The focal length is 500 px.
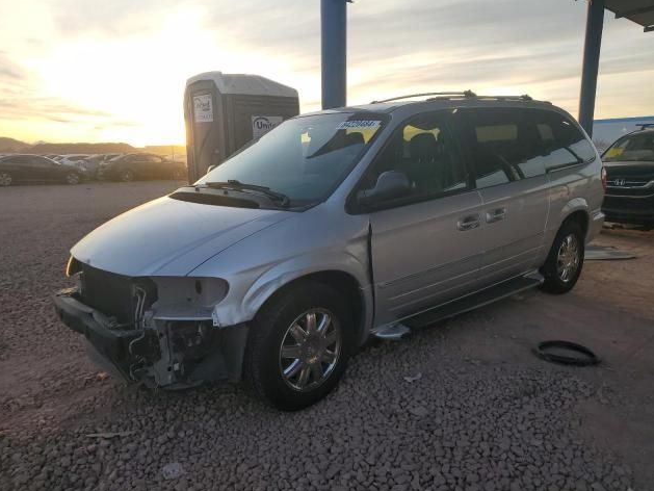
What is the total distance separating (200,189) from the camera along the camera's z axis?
377 cm

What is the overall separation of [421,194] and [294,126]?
1362 mm

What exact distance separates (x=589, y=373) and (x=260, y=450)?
2.33 metres

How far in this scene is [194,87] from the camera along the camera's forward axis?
8.27 metres

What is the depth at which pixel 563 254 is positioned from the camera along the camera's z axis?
197 inches

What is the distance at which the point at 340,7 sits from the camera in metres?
7.20

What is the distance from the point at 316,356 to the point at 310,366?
0.07 m

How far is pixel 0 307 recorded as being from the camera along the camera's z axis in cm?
492

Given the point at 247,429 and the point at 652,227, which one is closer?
the point at 247,429

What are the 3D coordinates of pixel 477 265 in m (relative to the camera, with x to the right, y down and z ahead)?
(1.21, 0.16, 4.00)

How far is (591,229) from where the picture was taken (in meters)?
5.24

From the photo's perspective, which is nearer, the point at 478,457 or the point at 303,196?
the point at 478,457

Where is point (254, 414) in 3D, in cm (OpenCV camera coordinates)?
(-45, 104, 306)

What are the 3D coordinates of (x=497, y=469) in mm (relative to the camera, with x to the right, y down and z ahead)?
(857, 1126, 2507)

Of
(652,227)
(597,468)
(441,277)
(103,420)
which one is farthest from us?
(652,227)

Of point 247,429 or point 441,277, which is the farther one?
point 441,277

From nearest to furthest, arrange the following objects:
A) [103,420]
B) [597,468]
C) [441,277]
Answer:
[597,468], [103,420], [441,277]

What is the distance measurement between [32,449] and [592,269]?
19.7 feet

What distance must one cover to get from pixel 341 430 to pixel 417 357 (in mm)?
1111

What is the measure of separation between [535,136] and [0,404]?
4777 mm

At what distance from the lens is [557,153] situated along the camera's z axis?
483 centimetres

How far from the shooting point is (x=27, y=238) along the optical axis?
857 cm

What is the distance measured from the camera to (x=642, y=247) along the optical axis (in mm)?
7390
